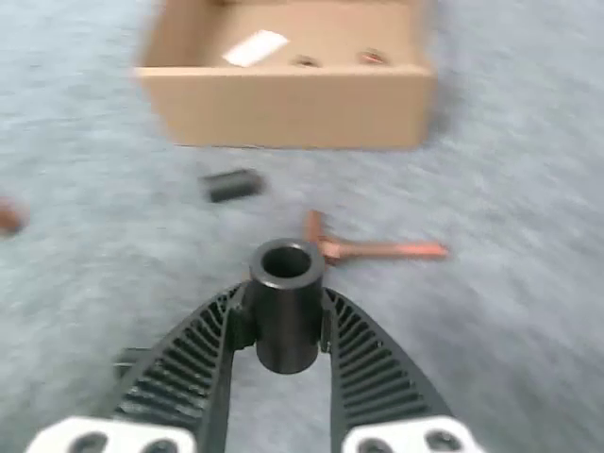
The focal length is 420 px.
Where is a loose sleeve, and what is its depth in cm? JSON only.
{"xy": [232, 186], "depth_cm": 28.6}
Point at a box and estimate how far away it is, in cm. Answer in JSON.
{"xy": [282, 103], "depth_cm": 27.9}
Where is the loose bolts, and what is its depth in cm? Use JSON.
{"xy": [377, 250], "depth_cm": 25.7}
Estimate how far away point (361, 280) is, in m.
0.258
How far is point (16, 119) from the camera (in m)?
0.359
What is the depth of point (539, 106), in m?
0.321
